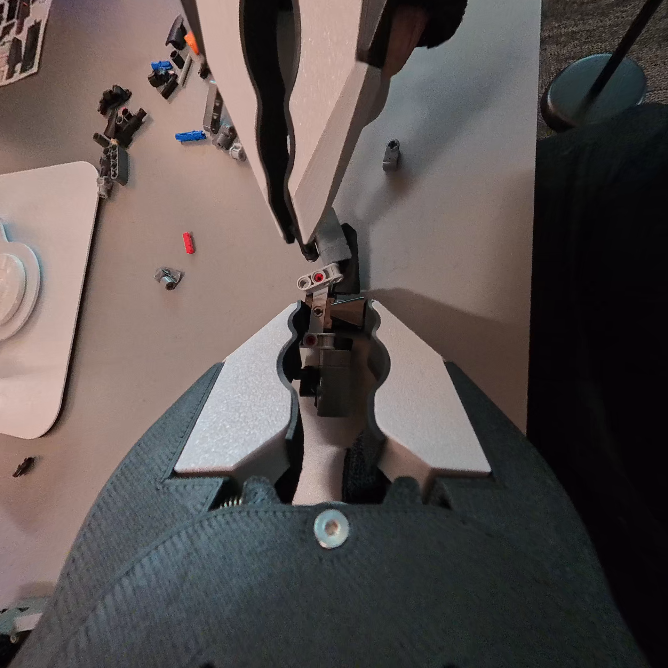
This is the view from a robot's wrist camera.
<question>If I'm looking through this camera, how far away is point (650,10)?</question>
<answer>61.0 centimeters</answer>
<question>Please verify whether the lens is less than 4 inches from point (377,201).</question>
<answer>no</answer>
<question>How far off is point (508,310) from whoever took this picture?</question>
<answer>13.9 centimeters</answer>
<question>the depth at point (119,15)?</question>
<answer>25.3 centimeters</answer>
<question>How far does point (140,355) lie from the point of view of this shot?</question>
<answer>19.8 centimeters</answer>
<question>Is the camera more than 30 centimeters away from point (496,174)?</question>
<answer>no</answer>
